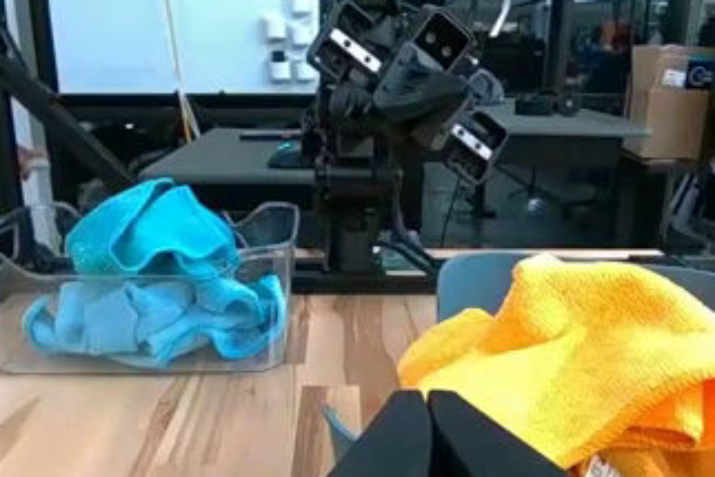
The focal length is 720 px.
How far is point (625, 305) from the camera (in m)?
0.31
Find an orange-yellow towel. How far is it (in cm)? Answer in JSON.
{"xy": [605, 367], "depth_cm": 29.7}
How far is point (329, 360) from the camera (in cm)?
62.1
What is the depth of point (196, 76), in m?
3.46
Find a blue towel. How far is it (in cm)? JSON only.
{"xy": [152, 234], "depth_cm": 56.3}
